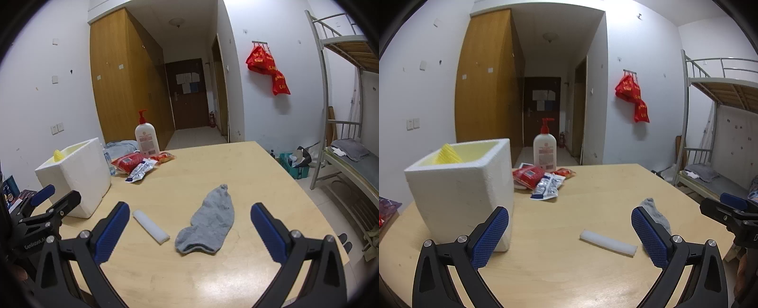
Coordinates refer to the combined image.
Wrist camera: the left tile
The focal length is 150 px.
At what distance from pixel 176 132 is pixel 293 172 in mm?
3163

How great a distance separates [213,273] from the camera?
16.3 centimetres

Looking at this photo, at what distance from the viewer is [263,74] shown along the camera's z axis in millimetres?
1282

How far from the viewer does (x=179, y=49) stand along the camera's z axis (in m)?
3.26

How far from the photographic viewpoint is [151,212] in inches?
12.08

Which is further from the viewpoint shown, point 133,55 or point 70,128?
point 133,55

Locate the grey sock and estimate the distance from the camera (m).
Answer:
[209,219], 0.259 m

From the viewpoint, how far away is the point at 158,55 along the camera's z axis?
284.5 cm

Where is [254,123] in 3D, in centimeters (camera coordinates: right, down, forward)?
(76.2, -44.7, 154.9)

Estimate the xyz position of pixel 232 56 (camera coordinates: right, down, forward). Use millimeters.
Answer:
(524, -1289, 1393)

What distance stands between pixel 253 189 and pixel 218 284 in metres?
0.24

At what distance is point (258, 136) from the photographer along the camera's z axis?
161.3 cm

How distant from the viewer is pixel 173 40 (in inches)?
108.27

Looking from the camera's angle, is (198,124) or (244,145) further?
(198,124)

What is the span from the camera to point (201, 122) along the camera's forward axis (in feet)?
13.75

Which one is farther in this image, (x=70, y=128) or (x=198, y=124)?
(x=198, y=124)

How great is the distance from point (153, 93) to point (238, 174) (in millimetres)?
2484

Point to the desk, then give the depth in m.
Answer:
(213, 170), 0.435 m

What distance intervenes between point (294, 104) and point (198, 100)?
2.93 m
